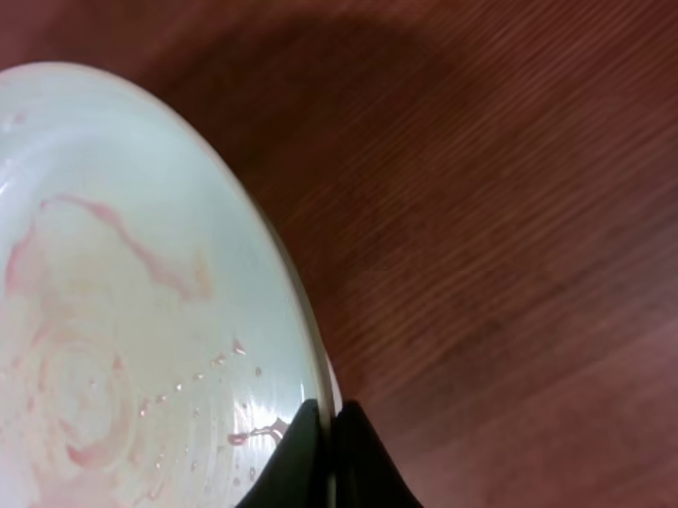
* **camera depth of the point at column 321, row 271 (inches):** 7.1
* **measured distance the point at column 543, row 425 to the point at column 667, row 48 (inches):** 5.4
* **the point at column 321, row 271 distance from the point at column 462, row 134 (inches):** 2.9
* **Euclidean distance the point at column 606, row 107 to the point at column 281, row 233 (inches):** 4.9
* **the point at column 667, row 48 camera range (inches):** 6.0
